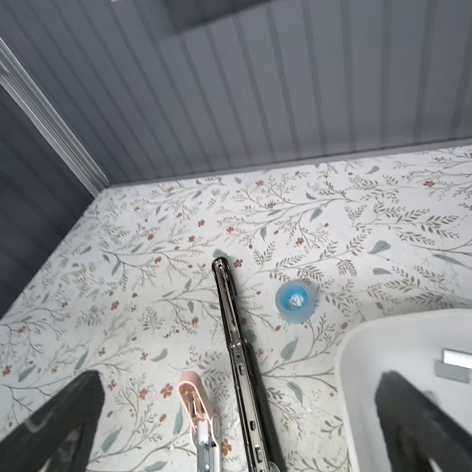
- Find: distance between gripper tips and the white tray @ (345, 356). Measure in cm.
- Looks like 22.2cm.
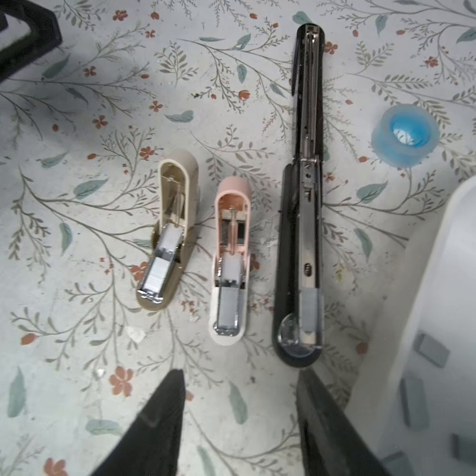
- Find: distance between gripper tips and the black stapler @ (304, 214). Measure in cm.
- Looks like 13.1cm.
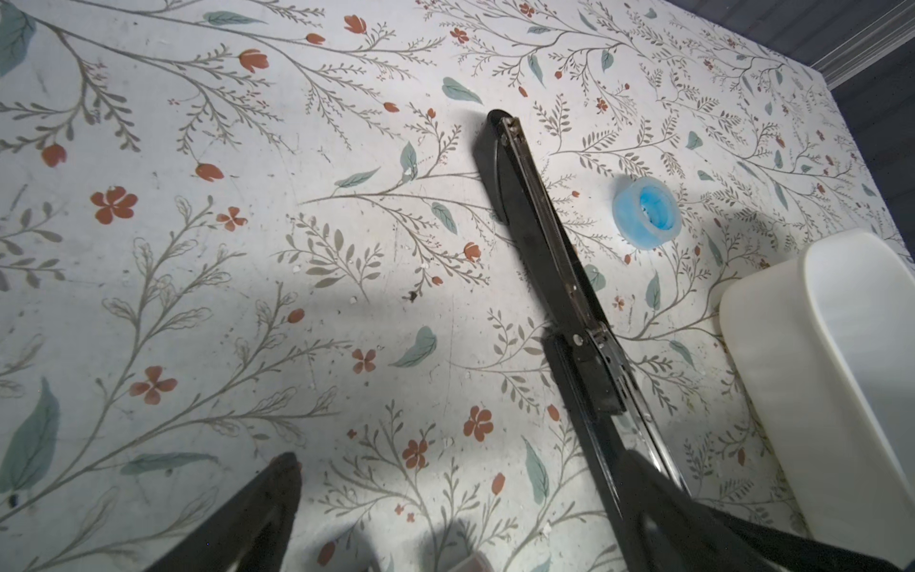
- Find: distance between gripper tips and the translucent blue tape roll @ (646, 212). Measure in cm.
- Looks like 24.4cm.
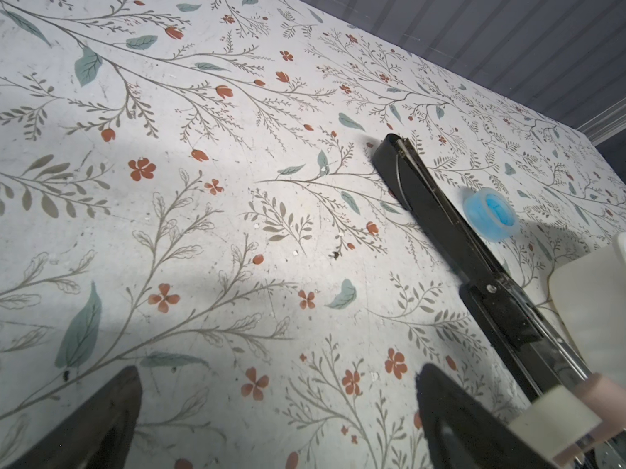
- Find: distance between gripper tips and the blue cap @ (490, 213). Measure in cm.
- Looks like 27.7cm.
